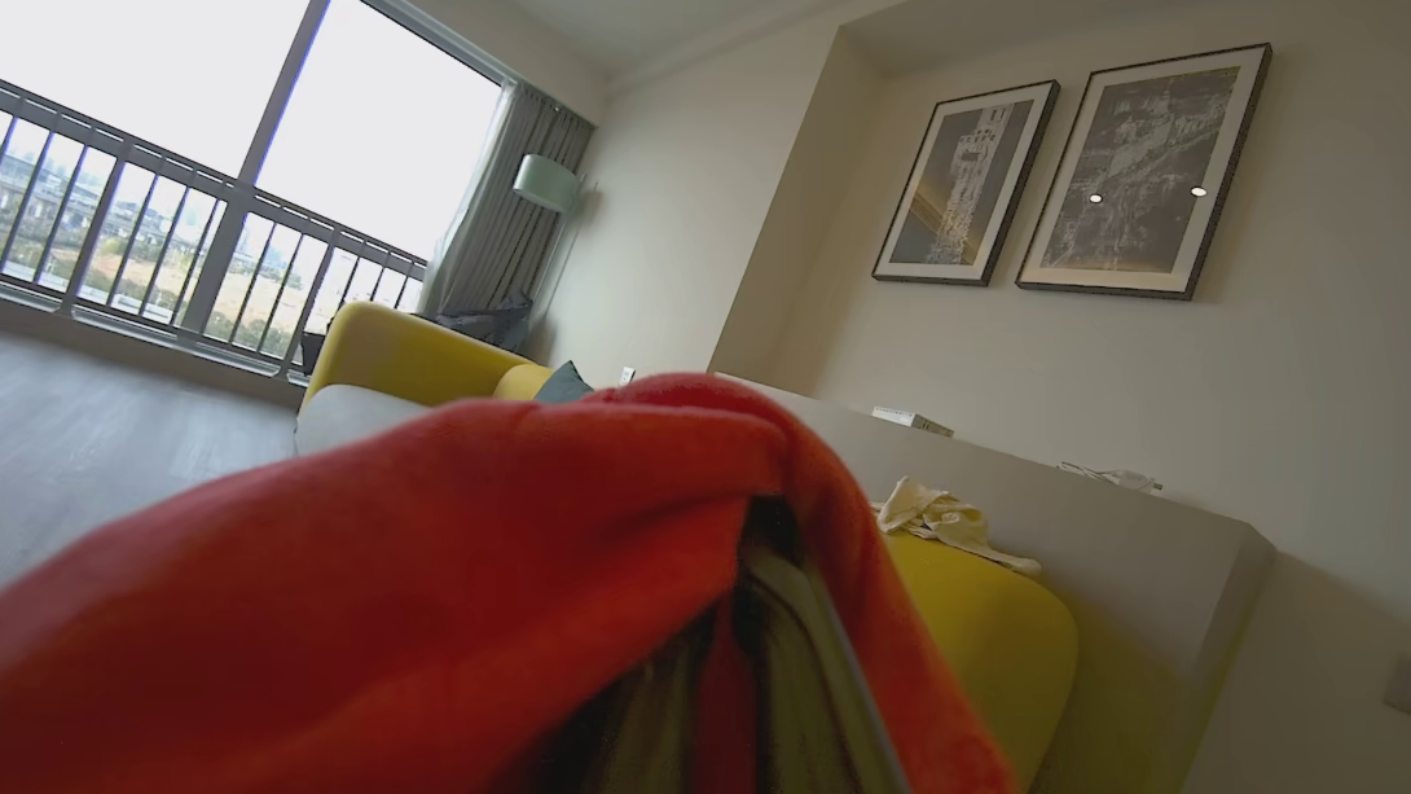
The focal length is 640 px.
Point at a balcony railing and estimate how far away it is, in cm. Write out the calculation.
Location: (70, 211)
Opposite edges: (132, 321), (192, 161)
Size in the image = √((192 - 132)² + (321 - 161)²) = 171 px
Actual size ≈ 70.3 cm
Distance from the camera = focal length × actual size / size in the image = 640 × 70.3 / 171 = 263.1 cm
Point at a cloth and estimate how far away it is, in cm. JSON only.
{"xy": [922, 509], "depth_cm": 105.4}
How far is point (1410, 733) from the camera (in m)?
0.825
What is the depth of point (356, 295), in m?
3.007
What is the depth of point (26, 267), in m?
2.349
